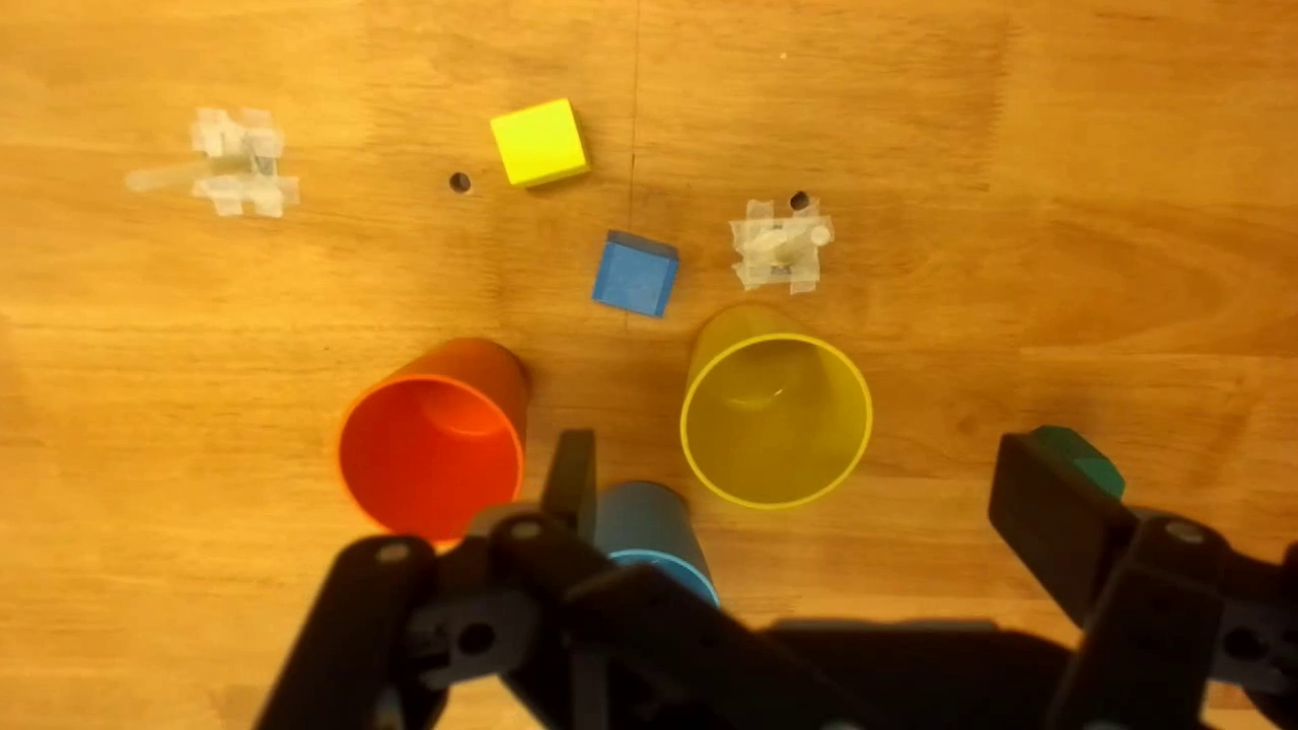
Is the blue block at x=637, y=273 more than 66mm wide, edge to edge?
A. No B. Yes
A

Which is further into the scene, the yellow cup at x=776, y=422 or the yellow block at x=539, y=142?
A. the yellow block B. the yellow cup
B

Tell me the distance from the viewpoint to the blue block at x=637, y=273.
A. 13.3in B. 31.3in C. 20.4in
A

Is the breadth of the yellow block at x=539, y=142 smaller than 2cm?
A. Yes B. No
B

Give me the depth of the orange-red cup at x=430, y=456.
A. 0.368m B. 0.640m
A

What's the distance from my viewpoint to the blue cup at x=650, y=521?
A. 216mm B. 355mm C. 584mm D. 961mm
B

